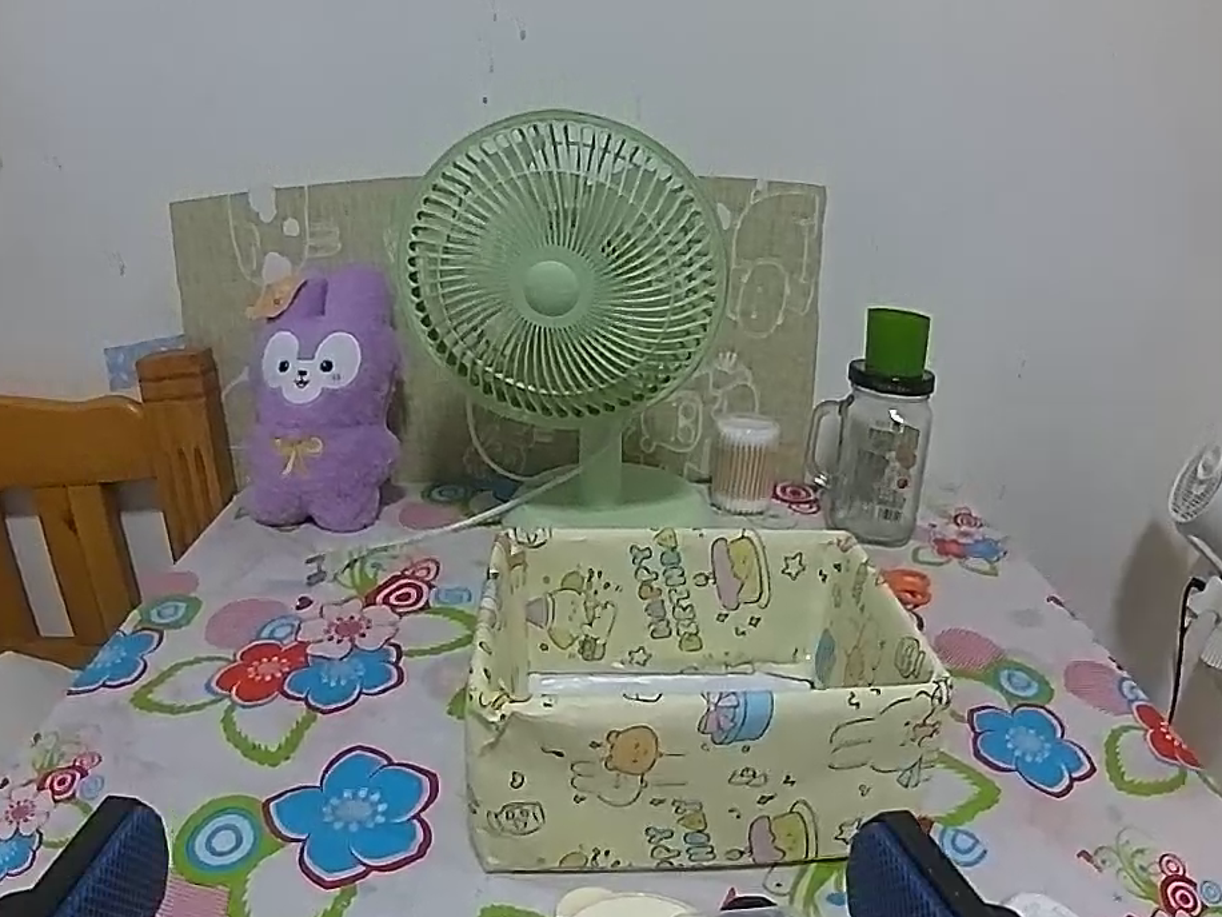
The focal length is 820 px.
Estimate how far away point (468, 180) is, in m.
0.476
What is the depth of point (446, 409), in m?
0.745
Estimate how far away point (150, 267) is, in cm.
69.7
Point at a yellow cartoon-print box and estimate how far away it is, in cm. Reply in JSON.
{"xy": [615, 634], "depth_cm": 44.9}
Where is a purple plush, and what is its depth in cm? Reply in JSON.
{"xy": [327, 357], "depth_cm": 65.4}
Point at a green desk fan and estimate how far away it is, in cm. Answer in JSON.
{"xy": [563, 266], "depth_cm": 47.4}
